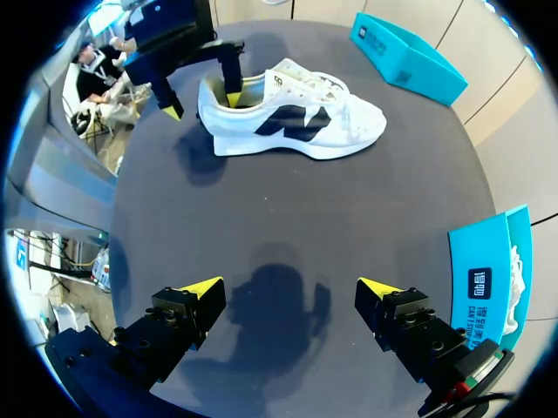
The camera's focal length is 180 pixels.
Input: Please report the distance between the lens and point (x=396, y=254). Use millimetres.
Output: roughly 242 millimetres
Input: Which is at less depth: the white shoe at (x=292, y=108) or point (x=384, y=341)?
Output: point (x=384, y=341)
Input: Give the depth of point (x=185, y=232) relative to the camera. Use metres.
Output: roughly 0.229 metres
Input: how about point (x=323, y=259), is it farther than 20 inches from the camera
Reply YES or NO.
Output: NO
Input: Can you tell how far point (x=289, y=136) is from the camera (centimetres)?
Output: roughly 23.3 centimetres
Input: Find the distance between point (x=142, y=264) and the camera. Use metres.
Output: roughly 0.210 metres
